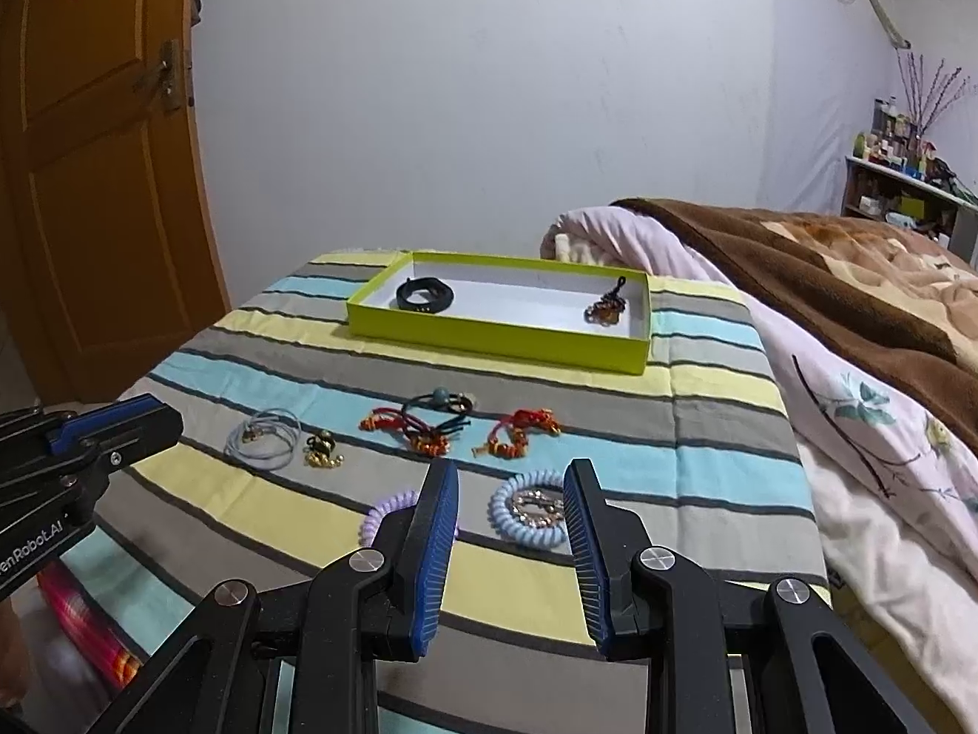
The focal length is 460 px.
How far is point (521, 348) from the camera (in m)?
0.38
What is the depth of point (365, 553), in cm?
7.9
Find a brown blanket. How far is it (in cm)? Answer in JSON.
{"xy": [828, 264], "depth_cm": 65.0}
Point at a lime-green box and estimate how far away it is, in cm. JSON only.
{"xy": [520, 308], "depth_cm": 47.0}
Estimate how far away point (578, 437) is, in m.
0.31
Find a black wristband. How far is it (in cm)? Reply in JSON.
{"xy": [438, 291], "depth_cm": 47.5}
